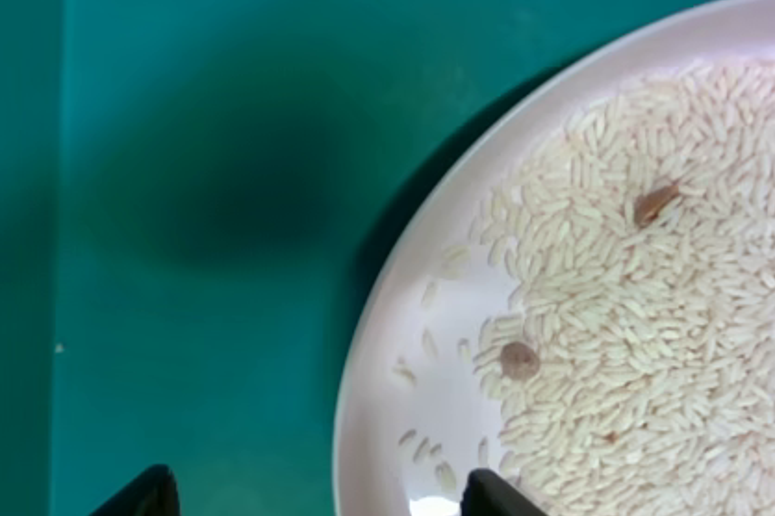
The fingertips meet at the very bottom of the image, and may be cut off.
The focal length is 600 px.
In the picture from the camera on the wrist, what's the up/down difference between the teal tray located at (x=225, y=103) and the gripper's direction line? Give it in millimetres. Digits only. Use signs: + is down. -51
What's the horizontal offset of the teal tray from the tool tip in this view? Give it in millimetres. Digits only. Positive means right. -21
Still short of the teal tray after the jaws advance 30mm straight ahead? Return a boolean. True
